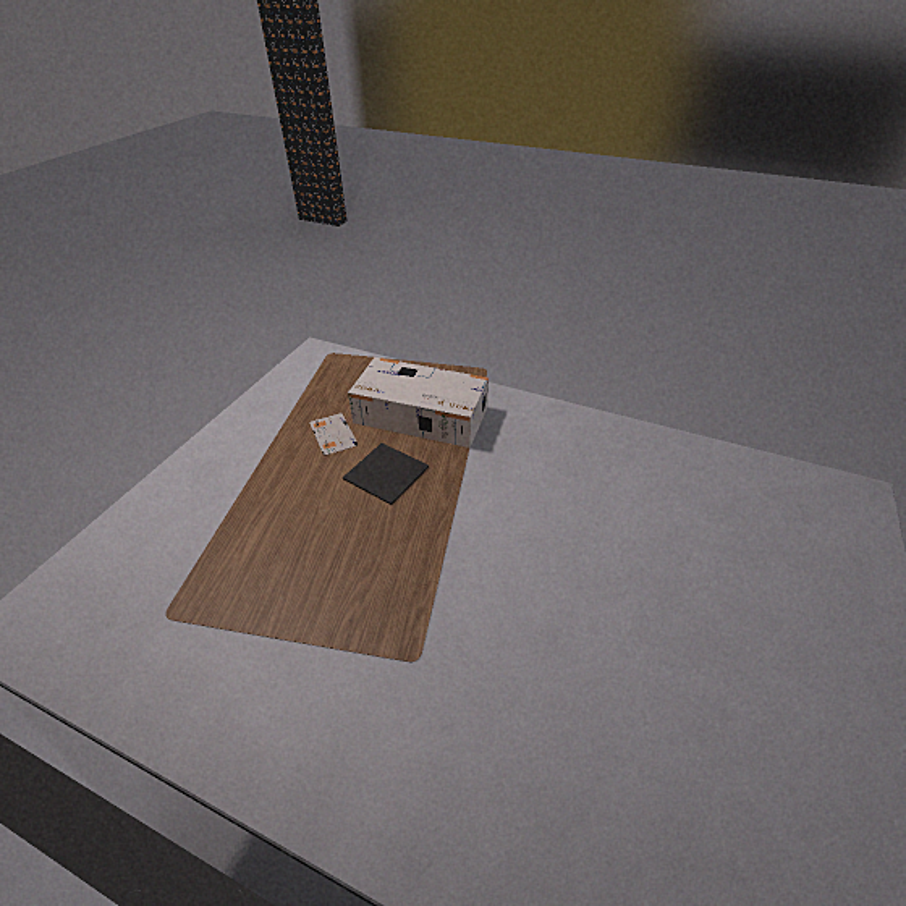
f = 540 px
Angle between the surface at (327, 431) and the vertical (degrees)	90°
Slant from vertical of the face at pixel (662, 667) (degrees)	90°
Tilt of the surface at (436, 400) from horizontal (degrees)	1°
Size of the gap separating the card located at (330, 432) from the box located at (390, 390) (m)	0.008 m
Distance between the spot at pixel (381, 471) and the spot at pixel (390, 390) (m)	0.130 m
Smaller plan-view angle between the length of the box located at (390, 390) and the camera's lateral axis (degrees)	18°
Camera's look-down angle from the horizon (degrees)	43°
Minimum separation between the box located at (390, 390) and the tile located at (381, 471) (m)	0.033 m
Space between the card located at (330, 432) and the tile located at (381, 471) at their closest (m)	0.030 m
